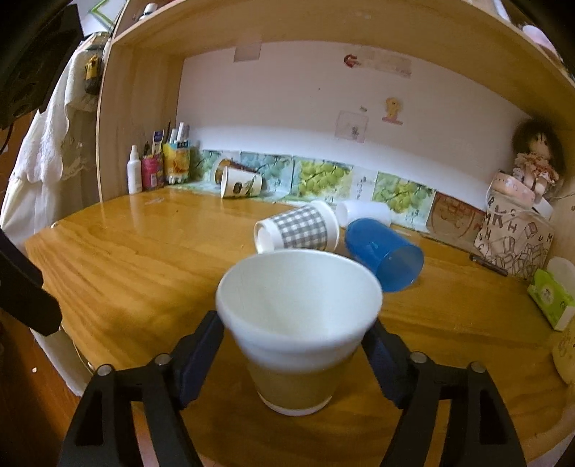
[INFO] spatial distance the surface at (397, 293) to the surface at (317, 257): 19 cm.
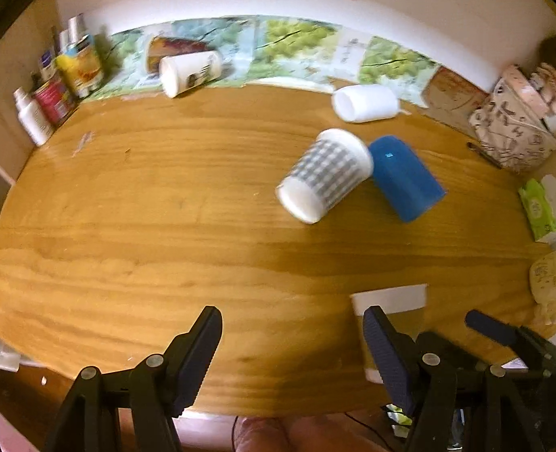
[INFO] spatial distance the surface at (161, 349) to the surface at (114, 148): 27 cm.
